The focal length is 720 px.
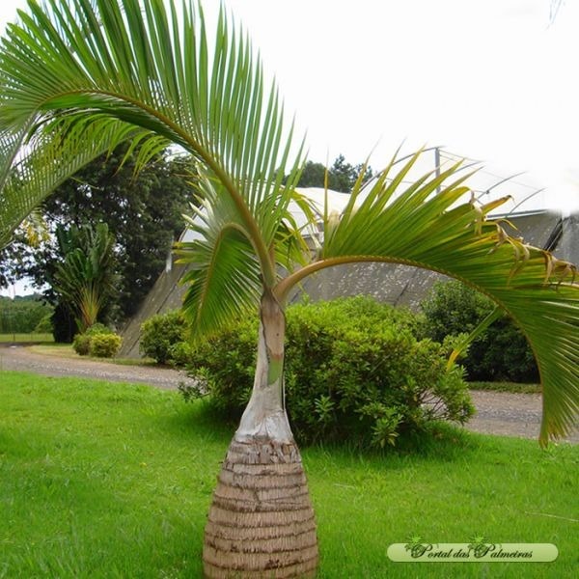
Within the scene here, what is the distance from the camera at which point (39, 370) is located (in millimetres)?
13789

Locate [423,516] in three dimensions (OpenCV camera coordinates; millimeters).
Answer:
(759, 1291, 4098)

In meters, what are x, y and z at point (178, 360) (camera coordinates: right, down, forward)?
(-1.12, 0.71, 7.27)

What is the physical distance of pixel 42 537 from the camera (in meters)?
3.55

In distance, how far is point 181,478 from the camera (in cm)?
496

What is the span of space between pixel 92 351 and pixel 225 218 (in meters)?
15.9

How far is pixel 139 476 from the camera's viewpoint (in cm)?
496

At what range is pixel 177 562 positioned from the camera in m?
3.24

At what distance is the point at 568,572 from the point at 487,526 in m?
0.72

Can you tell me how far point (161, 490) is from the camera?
15.1 feet

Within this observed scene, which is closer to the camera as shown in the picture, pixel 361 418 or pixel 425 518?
pixel 425 518

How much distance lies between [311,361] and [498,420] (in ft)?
9.54

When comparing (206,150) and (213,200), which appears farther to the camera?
(213,200)

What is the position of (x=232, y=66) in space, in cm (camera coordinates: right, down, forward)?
(-21, -81, 263)

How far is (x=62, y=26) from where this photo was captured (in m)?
2.47

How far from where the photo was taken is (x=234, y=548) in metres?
2.73

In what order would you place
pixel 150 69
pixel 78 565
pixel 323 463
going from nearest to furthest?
pixel 150 69 < pixel 78 565 < pixel 323 463

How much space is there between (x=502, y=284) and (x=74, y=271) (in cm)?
2074

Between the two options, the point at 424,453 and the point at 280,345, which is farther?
the point at 424,453

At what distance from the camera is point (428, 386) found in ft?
19.0

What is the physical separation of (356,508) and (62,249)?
21065mm

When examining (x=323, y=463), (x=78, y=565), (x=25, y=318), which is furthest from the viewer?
(x=25, y=318)

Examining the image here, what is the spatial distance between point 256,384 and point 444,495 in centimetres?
225
